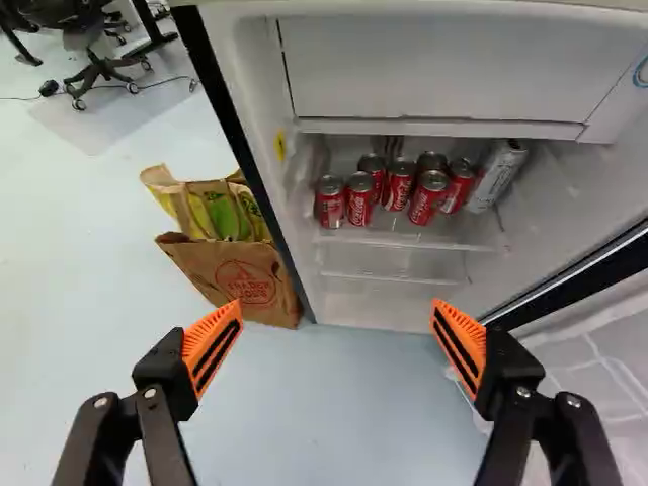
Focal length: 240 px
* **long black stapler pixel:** Not found
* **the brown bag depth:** 0.658 metres
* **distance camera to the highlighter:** Not in this picture
